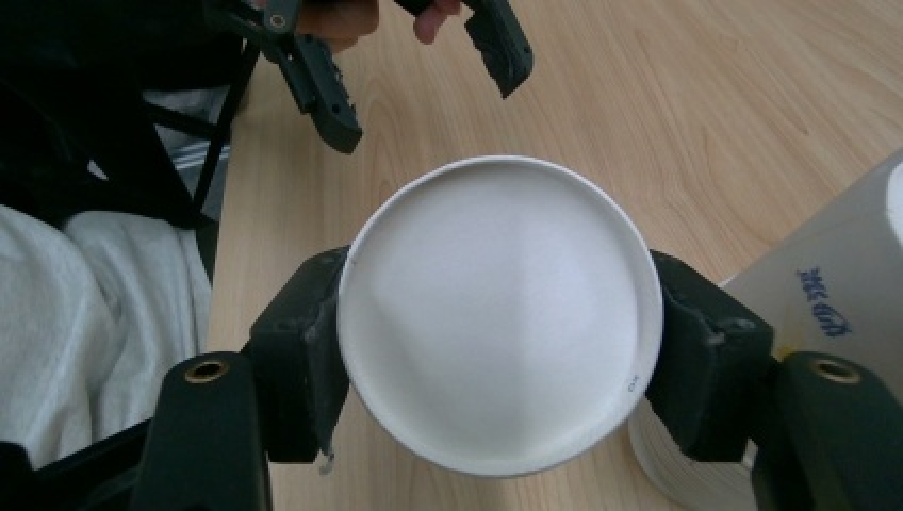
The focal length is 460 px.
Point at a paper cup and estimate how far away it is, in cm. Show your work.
Location: (499, 292)
Endpoints: (357, 387), (644, 243)
Span in pixels = √((644 - 357)² + (387 - 243)²) = 321 px
Real span ≈ 5.6 cm
Depth = focal length × real span / span in pixels = 460 × 5.6 / 321 = 8.0 cm
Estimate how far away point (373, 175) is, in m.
0.34
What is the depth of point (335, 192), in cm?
33.9
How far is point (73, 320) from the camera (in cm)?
27.6
